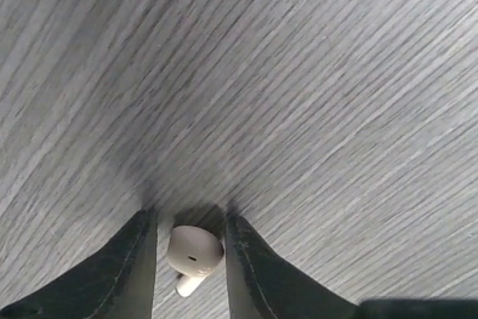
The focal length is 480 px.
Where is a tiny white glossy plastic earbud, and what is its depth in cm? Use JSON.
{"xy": [197, 251], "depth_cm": 15.0}
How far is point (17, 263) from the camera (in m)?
0.168
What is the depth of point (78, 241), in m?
0.160
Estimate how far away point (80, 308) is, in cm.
7.5
